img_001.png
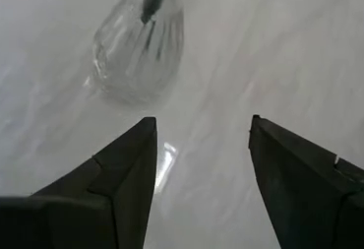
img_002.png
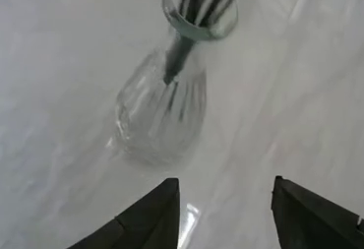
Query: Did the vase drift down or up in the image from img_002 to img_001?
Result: Up
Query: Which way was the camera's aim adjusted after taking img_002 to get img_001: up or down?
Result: Down
